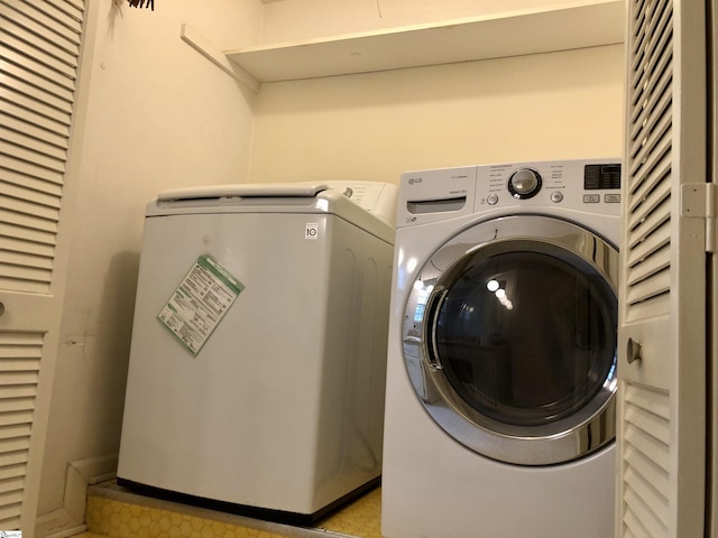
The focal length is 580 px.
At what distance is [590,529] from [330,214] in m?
0.83

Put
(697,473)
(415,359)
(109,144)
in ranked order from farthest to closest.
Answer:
(109,144) > (415,359) > (697,473)

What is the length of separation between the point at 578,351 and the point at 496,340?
0.53ft

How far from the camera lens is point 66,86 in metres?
1.15

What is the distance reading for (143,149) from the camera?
1746 millimetres

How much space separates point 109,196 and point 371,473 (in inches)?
41.5

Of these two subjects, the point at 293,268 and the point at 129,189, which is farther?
the point at 129,189

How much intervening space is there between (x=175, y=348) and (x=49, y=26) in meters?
0.74

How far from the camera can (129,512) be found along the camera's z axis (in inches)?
55.7

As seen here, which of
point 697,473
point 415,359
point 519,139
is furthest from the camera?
point 519,139

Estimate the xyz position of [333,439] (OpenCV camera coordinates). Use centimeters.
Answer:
(-6, 39, 134)

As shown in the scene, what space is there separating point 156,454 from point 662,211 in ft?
3.96

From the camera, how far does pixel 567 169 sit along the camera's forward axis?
47.9 inches

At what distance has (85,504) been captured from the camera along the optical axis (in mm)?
1490

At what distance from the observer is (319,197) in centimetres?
135

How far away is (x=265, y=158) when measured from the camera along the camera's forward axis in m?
2.31

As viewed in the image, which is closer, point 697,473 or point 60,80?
point 697,473

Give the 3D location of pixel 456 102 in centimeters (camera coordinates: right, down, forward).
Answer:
(34, -59, 205)

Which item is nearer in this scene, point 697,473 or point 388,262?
point 697,473

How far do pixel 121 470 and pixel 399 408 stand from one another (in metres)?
0.73

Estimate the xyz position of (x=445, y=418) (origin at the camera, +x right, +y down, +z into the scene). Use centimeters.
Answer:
(18, 31, 120)

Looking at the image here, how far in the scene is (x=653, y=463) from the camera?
27.6 inches

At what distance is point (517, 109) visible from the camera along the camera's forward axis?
197 centimetres
